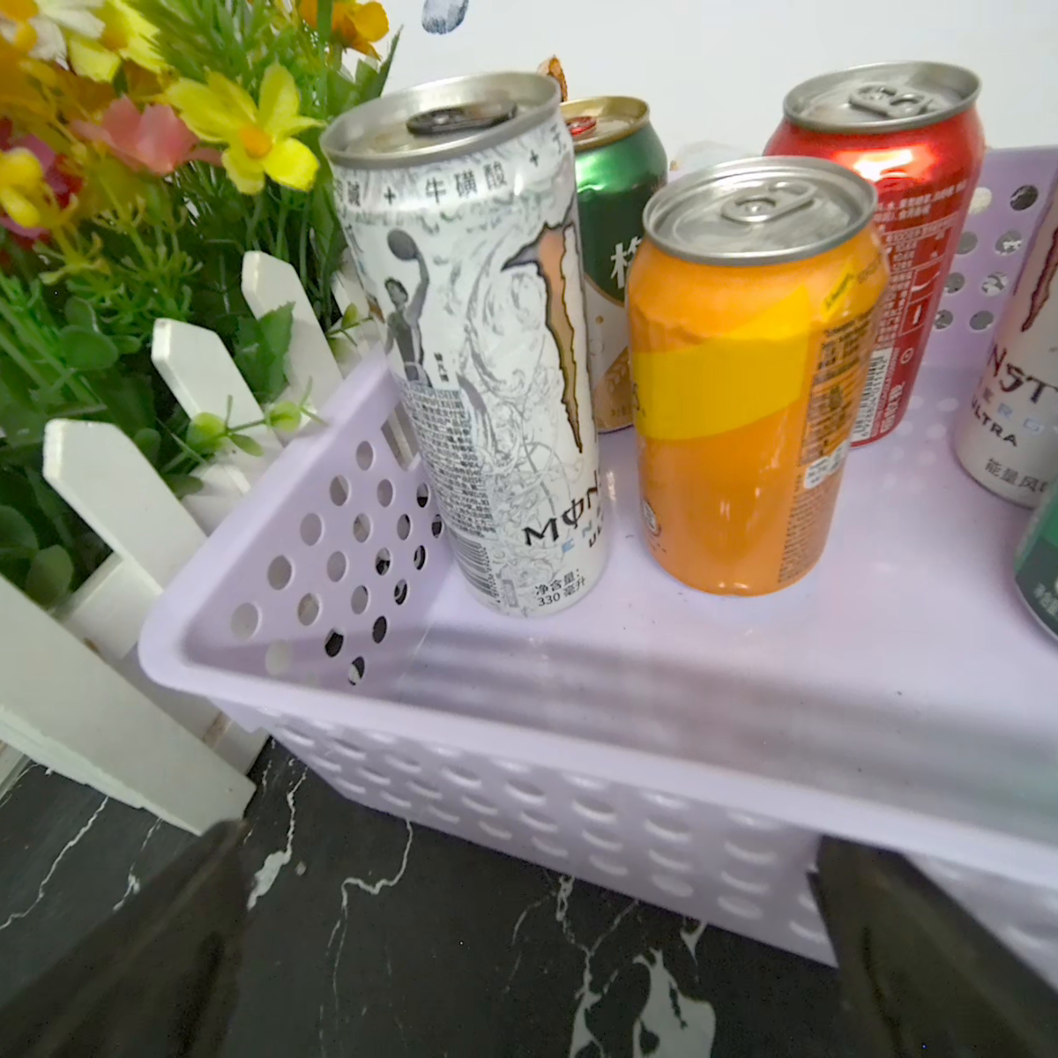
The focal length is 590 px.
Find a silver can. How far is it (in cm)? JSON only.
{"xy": [452, 156], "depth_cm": 12.3}
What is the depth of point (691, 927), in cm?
14.9
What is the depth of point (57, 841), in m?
0.195
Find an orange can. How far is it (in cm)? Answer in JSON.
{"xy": [758, 270], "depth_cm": 14.3}
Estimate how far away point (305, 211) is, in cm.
17.8
